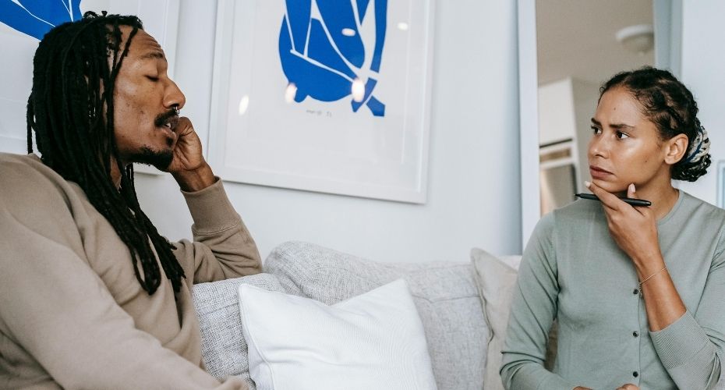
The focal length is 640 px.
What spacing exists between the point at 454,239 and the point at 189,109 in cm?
117

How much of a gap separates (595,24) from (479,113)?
0.58 meters

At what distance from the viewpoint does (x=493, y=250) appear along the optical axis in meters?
2.63

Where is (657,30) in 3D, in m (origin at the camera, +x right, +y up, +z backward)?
(1.20, 0.67, -2.60)

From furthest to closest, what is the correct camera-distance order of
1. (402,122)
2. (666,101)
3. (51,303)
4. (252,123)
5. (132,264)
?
(402,122)
(252,123)
(666,101)
(132,264)
(51,303)

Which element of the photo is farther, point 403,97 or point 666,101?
point 403,97

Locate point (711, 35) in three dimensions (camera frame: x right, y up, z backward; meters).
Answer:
(1.39, 0.63, -2.54)

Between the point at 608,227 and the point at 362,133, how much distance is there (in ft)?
2.96

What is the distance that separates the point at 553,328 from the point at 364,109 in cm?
94

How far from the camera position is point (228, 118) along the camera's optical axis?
6.09ft

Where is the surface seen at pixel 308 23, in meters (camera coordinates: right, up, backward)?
(-0.17, 0.55, -2.05)

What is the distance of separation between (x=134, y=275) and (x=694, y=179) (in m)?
1.34

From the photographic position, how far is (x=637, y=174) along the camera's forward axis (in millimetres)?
1496

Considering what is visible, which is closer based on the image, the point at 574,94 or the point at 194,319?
the point at 194,319

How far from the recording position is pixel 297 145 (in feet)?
6.59

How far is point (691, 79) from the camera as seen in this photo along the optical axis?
2541 millimetres

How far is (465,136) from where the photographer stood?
2553 mm

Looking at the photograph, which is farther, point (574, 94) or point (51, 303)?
point (574, 94)

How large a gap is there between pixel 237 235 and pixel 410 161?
0.90 meters

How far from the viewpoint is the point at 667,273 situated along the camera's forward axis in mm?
1411

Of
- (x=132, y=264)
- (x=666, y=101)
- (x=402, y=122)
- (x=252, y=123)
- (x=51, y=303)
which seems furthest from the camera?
(x=402, y=122)

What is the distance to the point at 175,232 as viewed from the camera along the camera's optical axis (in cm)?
175

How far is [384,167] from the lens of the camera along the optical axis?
2238 mm
